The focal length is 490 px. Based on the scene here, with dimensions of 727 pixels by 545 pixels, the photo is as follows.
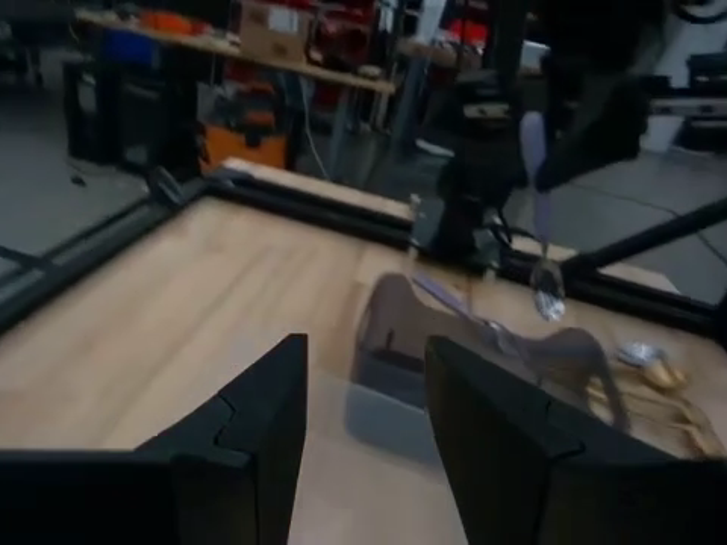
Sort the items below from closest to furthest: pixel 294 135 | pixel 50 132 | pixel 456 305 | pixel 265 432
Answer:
pixel 265 432 < pixel 456 305 < pixel 294 135 < pixel 50 132

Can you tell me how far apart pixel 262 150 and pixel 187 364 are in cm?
235.4

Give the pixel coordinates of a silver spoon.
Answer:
(542,227)

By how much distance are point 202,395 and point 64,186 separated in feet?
8.401

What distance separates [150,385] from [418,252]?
410 millimetres

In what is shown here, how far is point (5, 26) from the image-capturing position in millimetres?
3002

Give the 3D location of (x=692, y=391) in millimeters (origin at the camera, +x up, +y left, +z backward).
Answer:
(-127, -351, -544)

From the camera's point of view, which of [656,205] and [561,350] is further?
[656,205]

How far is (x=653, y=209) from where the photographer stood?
14.086ft

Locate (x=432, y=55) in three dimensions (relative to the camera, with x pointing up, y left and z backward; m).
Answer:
(1.012, -0.315, -2.312)

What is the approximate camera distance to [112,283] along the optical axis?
0.467 meters

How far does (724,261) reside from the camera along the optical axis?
363.2 cm

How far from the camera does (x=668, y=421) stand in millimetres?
484

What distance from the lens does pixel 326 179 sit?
305.0 centimetres

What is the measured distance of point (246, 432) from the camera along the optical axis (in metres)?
0.062

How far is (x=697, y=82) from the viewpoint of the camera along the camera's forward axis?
299mm

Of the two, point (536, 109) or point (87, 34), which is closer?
point (536, 109)

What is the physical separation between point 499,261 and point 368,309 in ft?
1.022
